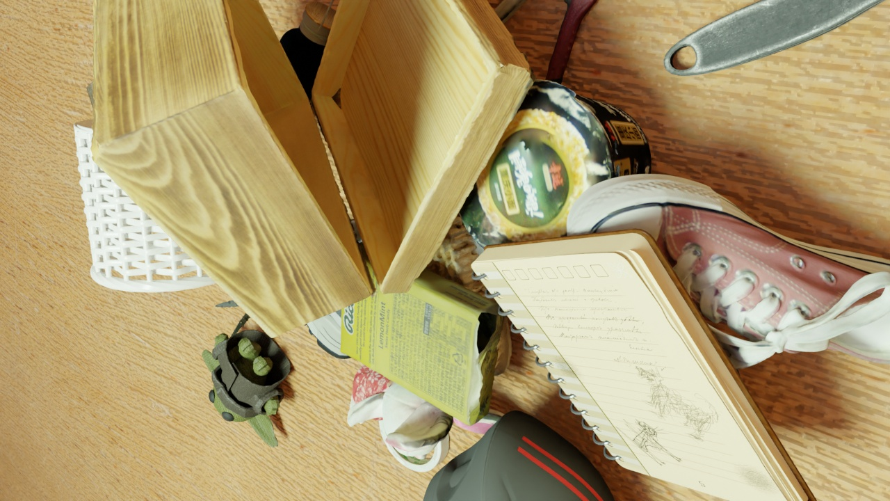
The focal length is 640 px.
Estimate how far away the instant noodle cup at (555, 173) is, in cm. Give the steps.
Edge pixels: (570, 88), (477, 250)
Actual size ≈ 14.5 cm
Size in the image = √((570 − 477)² + (250 − 88)²) = 187 px
Distance = focal length × actual size / size in the image = 640 × 14.5 / 187 = 49.6 cm
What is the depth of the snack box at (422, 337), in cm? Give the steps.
Edge pixels: (340, 311), (489, 399)
Actual size ≈ 16.3 cm
Size in the image = √((489 − 340)² + (399 − 311)²) = 173 px
Distance = focal length × actual size / size in the image = 640 × 16.3 / 173 = 60.3 cm
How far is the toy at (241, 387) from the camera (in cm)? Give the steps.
Edge pixels: (263, 333), (264, 442)
Actual size ≈ 15.2 cm
Size in the image = √((264 − 263)² + (442 − 333)²) = 109 px
Distance = focal length × actual size / size in the image = 640 × 15.2 / 109 = 89.2 cm
